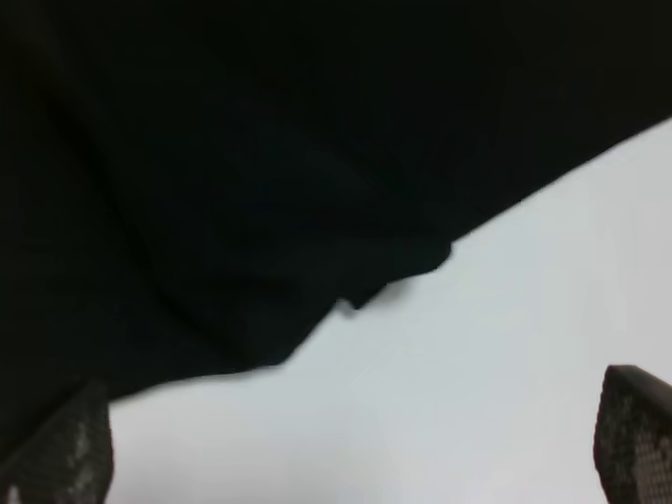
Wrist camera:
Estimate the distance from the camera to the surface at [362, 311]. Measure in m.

approximately 0.317 meters

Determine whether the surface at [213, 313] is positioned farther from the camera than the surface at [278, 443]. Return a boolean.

false

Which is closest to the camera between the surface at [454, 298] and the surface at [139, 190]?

the surface at [139, 190]

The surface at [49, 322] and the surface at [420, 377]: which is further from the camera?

the surface at [420, 377]

